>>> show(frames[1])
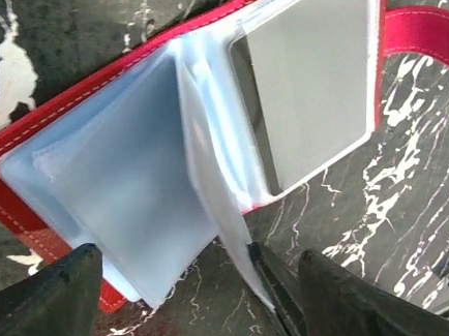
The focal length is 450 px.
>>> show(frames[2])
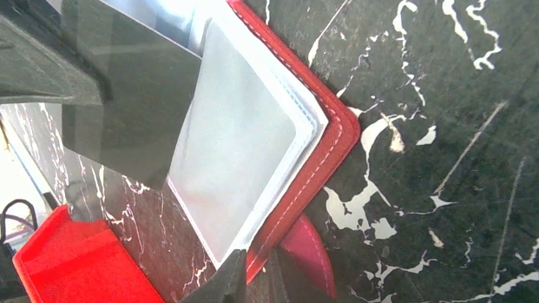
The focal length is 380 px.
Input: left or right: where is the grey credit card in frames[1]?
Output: right
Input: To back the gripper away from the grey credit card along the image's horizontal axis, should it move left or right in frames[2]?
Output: right
